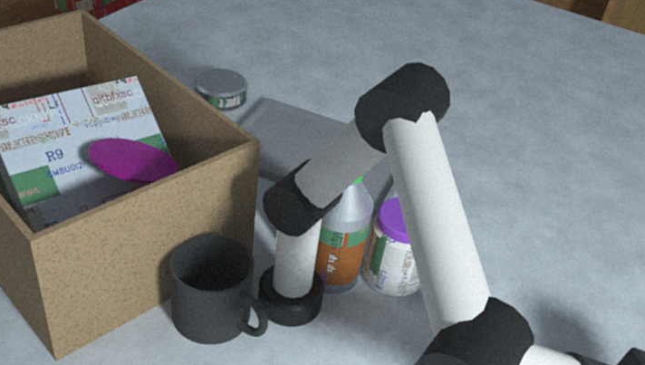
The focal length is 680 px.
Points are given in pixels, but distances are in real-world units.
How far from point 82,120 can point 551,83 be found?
2.867ft

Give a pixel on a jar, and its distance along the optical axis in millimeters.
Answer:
[390, 254], 766 millimeters

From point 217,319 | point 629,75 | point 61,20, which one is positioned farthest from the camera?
point 629,75

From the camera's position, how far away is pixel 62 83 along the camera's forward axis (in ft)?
3.145

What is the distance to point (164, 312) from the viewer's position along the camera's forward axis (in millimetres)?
751

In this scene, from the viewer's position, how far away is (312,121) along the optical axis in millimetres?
1079

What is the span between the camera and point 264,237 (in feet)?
2.831

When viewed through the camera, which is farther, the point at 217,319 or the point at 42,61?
the point at 42,61

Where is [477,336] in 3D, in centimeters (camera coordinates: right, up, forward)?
(9.5, -9.5, 41.7)

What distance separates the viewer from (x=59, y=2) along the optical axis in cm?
229.2

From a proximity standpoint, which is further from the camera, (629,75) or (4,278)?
(629,75)

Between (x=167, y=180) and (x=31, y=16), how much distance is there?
225.3 cm

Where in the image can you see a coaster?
(131, 160)

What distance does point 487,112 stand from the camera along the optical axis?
116.9cm

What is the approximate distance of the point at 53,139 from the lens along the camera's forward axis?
0.735 meters

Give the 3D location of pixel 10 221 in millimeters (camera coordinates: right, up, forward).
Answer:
(-281, -35, 602)

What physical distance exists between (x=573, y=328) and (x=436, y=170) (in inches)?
16.34

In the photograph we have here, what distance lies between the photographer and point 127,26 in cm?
126.2

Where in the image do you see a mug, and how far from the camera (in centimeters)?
(214, 273), 77.5 centimeters

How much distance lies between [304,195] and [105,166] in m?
0.220

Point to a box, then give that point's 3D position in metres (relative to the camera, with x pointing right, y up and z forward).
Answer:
[57, 148], at (-0.289, 0.038, 0.734)
